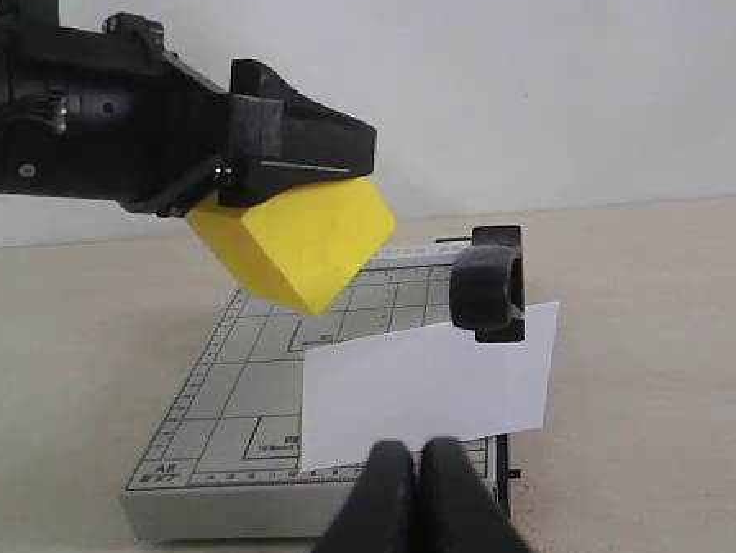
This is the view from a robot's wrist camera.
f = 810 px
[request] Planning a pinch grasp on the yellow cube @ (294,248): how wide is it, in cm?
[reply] 5
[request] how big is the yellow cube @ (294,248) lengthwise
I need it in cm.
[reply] 7
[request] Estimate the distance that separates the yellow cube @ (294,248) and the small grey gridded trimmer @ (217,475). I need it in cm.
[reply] 13
